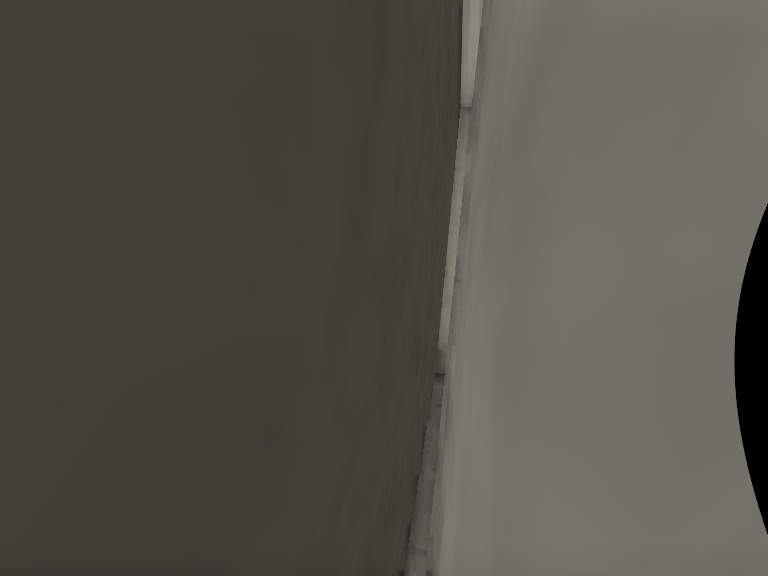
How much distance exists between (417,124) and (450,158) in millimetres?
1425

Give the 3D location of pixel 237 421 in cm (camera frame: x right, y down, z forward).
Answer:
(-6.6, 6.0, 12.9)

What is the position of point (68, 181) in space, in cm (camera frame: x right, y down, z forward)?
(-7.3, -2.4, 6.6)

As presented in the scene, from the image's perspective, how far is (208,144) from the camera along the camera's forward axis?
101 millimetres

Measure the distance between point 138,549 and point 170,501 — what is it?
13 mm

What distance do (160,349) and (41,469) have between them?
0.03 meters

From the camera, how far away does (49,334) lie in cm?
6.5

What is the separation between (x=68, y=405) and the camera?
70 mm

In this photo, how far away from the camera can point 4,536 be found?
0.06 meters

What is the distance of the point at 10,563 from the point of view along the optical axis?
6.3 cm

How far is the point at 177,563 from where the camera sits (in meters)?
0.10

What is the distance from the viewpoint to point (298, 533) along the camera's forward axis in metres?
0.20

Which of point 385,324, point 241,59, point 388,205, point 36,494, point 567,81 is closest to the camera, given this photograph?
point 567,81

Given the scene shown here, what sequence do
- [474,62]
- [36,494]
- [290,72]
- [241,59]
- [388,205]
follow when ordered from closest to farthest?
1. [36,494]
2. [241,59]
3. [290,72]
4. [388,205]
5. [474,62]

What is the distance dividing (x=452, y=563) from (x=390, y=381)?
0.37 meters

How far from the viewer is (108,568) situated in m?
0.08

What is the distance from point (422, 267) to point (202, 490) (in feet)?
2.44

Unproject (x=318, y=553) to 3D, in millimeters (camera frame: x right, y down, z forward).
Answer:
(-55, 225, 243)

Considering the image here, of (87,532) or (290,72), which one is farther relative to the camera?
(290,72)

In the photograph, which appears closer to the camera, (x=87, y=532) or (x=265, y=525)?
(x=87, y=532)

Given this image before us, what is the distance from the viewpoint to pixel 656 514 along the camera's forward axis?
0.052 ft

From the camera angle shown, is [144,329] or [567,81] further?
[144,329]

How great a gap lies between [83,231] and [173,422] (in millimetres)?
66
